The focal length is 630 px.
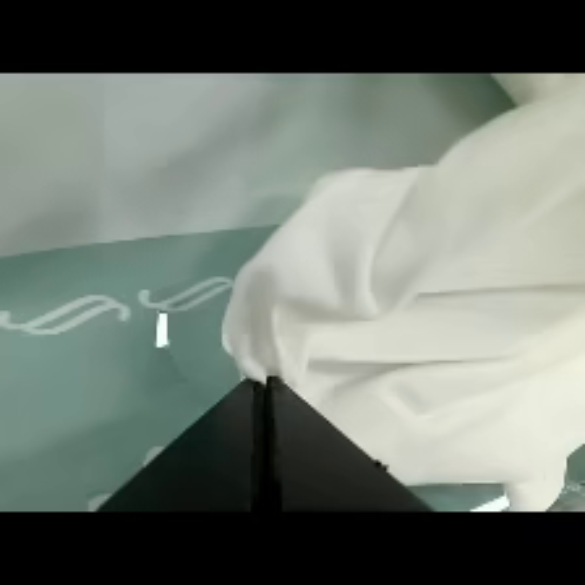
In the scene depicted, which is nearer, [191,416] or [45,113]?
[45,113]

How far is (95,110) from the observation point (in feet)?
0.467

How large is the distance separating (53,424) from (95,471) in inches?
1.07

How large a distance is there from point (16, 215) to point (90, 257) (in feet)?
0.070

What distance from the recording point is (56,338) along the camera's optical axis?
16.8 centimetres

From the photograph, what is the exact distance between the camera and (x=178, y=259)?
176mm

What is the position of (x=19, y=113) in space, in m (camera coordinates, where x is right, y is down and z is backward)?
(-0.055, -0.041, -0.135)

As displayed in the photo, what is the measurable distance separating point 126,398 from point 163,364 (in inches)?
0.60

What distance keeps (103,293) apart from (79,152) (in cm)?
4.0

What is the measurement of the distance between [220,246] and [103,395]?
0.056 meters

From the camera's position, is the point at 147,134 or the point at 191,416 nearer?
the point at 147,134

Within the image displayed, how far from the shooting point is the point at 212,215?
17.4 centimetres

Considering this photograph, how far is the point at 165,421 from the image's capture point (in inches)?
8.08

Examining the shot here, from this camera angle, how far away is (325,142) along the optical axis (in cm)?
18.2

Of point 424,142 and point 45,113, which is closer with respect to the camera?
point 45,113

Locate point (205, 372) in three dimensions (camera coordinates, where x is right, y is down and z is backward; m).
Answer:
(-0.022, 0.022, -0.202)

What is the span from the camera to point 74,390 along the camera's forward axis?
180 millimetres

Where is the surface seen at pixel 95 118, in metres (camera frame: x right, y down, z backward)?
(-0.040, -0.042, -0.143)

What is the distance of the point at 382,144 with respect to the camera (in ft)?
0.639

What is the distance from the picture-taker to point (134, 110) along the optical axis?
0.147 m

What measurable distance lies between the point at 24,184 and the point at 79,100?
0.023 metres
